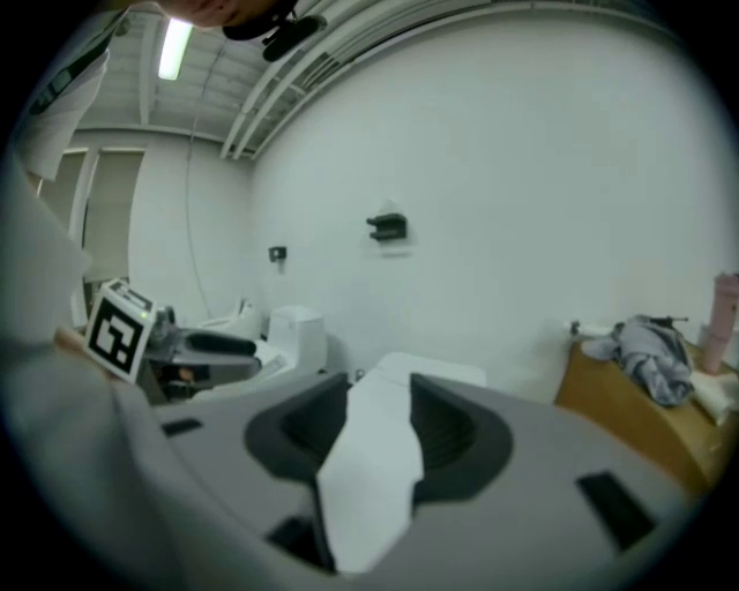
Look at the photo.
I'd like to know how much farther the spot at pixel <312, 314> is than the spot at pixel <475, 210> from where the camera is. Give it in mm. A rough figure will do. Reply in plain English.

In this image, the spot at pixel <312, 314> is behind the spot at pixel <475, 210> by roughly 351 mm.

Compute the norm of the vector from the spot at pixel <312, 314> to the spot at pixel <292, 296>. Give it in mm. A rough figure will do. Reply in plain English.

The distance separating the spot at pixel <312, 314> and the spot at pixel <292, 296> is roughly 618 mm.

Please report the distance between the lens and the spot at pixel <485, 161>. Give it in mm. A rough figure will do. Reply in plain English.

The spot at pixel <485, 161> lies at roughly 542 mm from the camera.

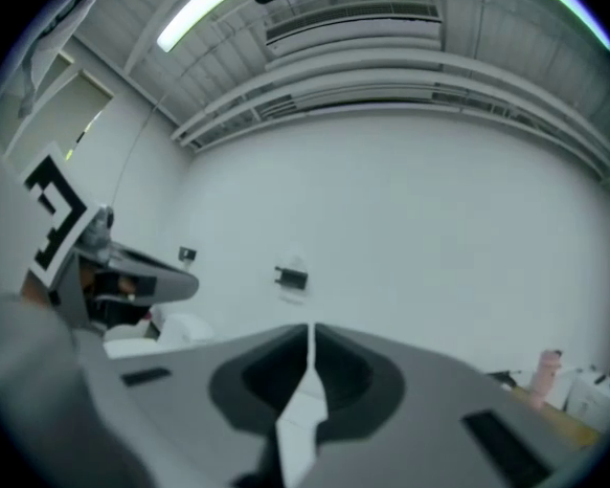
Compute the norm of the vector from the spot at pixel <216, 183> to the spot at pixel <257, 274>. Give it in mm. A rough figure will do. Reply in plain English.

The distance separating the spot at pixel <216, 183> and the spot at pixel <257, 274> is roughly 1234 mm.

Please report the distance between the lens and the spot at pixel <414, 238>. Give it in mm. A rough figure will do. Reply in plain English.

The spot at pixel <414, 238> lies at roughly 735 mm from the camera.

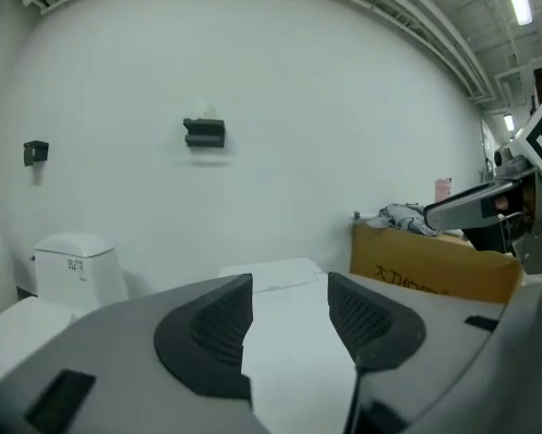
Compute the norm of the vector from the spot at pixel <225, 230> to the spot at pixel <322, 233>. Give it in mm. A rough figure will do. Reply in plain English.

The distance separating the spot at pixel <225, 230> and the spot at pixel <322, 233> is roughly 514 mm.

Please report the distance between the lens and the spot at pixel <402, 60>. Give it in mm. A rough figure will do. Reply in plain English.

The spot at pixel <402, 60> lies at roughly 828 mm from the camera.

